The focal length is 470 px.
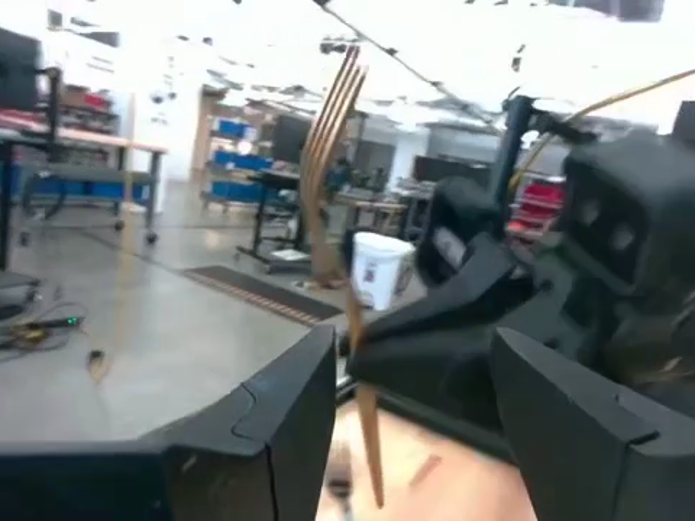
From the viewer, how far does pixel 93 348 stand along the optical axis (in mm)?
2501

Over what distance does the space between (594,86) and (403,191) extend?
227.7 centimetres

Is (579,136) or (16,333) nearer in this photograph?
(579,136)

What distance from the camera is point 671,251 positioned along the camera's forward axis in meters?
0.151

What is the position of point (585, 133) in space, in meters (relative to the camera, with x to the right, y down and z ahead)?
(0.521, -0.277, 0.995)

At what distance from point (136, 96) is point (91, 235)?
1.780 metres

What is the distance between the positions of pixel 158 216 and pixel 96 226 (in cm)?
80.2

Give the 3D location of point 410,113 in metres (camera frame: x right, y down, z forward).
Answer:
(0.734, -1.703, 5.413)

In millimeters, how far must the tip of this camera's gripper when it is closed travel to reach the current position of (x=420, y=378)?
62

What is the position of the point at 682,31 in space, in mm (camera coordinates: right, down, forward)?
(3062, -2100, 4095)

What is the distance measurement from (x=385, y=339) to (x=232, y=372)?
2.494 metres

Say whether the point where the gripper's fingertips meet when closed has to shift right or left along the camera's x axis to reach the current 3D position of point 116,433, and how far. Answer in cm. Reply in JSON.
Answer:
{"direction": "left", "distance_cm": 91.5}

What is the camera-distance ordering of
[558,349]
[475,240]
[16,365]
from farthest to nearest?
[16,365] > [475,240] > [558,349]

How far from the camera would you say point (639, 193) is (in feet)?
0.500

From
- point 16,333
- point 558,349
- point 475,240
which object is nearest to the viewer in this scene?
point 558,349

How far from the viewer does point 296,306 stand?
12.290 ft

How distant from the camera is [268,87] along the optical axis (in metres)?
5.797

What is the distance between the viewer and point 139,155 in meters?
4.853

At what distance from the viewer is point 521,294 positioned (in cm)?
19.3

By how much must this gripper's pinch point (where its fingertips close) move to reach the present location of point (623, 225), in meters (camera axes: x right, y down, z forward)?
(0.083, -0.033, 0.054)

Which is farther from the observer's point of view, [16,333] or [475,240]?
[16,333]

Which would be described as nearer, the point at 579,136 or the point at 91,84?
the point at 579,136

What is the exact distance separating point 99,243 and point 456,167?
12.515 feet

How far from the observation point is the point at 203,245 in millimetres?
5075

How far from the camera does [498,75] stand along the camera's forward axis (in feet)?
16.222

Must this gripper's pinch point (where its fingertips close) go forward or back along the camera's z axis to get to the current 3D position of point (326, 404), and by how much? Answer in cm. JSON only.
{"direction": "back", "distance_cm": 1.8}

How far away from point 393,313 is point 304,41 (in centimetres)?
608.7
